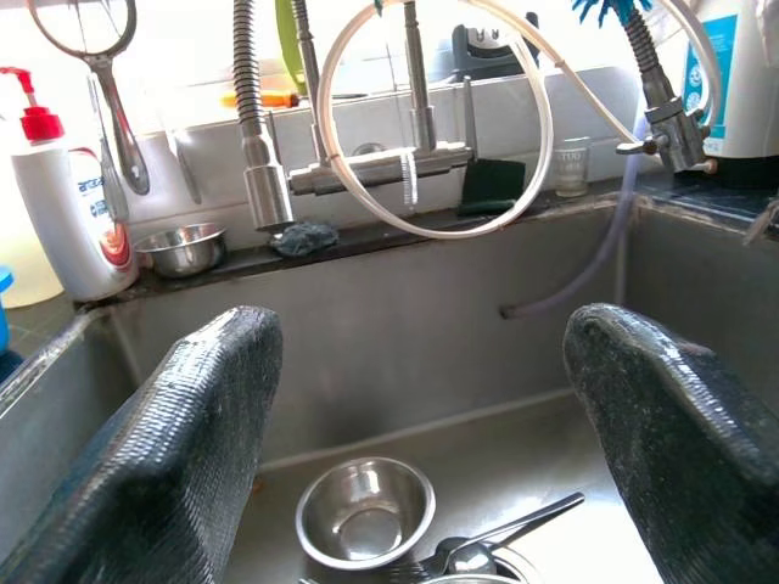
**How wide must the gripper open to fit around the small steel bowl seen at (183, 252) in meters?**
approx. 0.064 meters

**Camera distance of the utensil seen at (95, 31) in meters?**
approx. 0.414 meters

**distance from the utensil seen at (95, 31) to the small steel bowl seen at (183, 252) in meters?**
approx. 0.201 meters

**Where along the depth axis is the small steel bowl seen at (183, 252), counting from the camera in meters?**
approx. 0.439 meters

